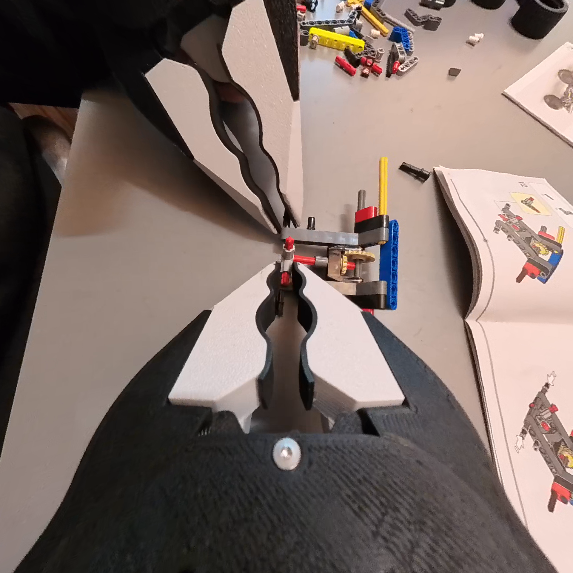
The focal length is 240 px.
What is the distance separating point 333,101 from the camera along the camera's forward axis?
21.6cm

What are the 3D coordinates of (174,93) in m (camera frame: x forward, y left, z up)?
(0.121, 0.057, 0.097)

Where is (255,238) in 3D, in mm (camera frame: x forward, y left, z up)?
(168, 22, 34)

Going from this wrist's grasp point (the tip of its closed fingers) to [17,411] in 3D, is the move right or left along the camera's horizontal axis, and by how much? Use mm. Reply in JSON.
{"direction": "left", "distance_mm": 140}

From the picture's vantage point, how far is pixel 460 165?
208 mm

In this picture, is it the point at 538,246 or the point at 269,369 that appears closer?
the point at 269,369

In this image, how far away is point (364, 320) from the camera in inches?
3.54

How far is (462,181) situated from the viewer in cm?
19.4

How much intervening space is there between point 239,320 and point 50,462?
0.13 metres

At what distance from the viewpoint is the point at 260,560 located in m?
0.04

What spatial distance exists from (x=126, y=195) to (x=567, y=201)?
0.35 metres

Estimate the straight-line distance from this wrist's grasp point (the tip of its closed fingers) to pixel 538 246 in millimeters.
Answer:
172

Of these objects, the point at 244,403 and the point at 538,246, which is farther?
the point at 538,246

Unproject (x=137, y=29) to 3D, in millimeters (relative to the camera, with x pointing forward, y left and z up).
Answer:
(107, 67, 115)

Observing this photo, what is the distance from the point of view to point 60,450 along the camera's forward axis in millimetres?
122

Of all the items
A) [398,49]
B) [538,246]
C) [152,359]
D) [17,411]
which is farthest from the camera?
[398,49]

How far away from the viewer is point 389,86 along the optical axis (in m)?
0.23

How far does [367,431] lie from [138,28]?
0.591ft

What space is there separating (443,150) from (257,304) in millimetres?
226

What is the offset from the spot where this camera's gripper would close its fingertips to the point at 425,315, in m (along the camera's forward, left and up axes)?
(0.011, -0.094, -0.034)

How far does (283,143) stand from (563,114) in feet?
1.02

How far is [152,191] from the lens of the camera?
17.1cm

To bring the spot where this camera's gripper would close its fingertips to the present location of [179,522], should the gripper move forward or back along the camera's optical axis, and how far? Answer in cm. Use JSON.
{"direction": "back", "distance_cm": 11.2}

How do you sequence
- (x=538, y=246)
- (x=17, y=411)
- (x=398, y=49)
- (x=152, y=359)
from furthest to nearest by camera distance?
1. (x=398, y=49)
2. (x=538, y=246)
3. (x=17, y=411)
4. (x=152, y=359)

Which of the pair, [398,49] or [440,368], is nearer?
[440,368]

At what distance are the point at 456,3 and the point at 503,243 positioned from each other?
1.088 ft

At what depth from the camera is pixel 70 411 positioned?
0.417 feet
